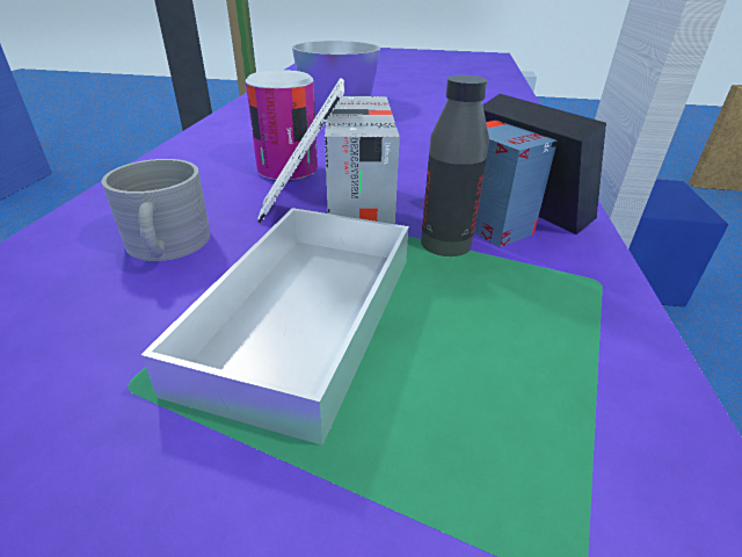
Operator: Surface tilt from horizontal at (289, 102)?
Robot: 90°.
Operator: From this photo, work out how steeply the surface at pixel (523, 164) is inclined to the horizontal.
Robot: 89°.
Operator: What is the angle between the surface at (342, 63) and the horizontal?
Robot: 83°.
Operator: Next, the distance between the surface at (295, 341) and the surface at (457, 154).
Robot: 18.8 cm.
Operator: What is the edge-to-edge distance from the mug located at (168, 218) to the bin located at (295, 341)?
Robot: 7.5 cm.
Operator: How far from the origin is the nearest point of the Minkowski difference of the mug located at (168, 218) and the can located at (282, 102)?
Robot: 11.6 cm.
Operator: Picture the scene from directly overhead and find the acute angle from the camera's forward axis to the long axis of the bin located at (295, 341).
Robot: 16°.
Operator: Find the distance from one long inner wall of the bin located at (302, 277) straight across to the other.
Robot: 9.8 cm.
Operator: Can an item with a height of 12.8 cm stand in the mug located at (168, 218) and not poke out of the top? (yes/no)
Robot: No.
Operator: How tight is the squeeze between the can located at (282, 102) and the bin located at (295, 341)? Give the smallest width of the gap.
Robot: 14.0 cm.
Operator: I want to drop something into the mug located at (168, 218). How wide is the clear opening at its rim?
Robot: 6.9 cm.
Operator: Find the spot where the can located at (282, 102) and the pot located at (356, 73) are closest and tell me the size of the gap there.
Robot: 18.9 cm.
